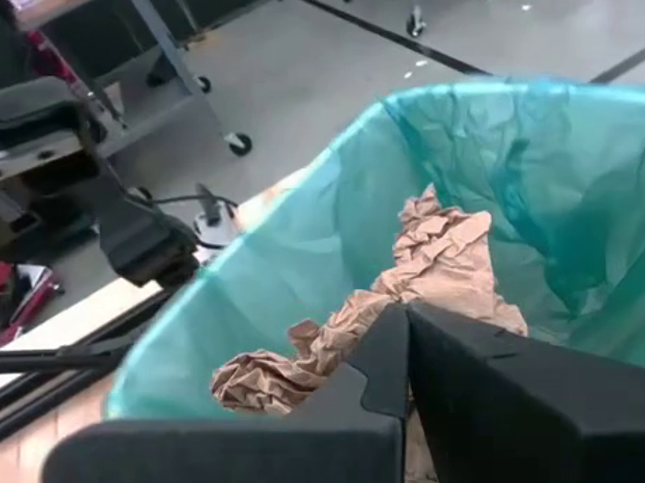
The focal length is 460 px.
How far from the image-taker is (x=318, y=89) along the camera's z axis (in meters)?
2.695

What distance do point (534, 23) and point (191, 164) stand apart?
2.022 metres

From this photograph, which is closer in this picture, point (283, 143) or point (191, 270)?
point (191, 270)

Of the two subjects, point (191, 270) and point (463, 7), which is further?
point (463, 7)

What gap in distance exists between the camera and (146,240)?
1.722 ft

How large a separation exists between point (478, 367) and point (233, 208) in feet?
2.353

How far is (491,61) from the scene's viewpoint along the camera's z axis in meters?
2.259

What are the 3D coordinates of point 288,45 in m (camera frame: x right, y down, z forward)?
(-0.239, -1.424, 3.336)

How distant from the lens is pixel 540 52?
2.141m

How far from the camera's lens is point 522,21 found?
239.3 cm

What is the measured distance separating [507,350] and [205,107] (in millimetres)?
2436

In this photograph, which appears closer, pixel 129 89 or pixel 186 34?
pixel 129 89

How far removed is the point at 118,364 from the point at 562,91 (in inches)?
23.83

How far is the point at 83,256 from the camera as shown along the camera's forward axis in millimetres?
2373

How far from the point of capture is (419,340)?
0.087 metres

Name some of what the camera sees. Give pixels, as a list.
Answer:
- crumpled brown paper wad [373, 316]

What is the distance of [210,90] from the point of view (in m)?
3.274

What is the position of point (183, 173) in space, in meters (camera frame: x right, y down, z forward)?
(-0.764, -0.377, 2.594)
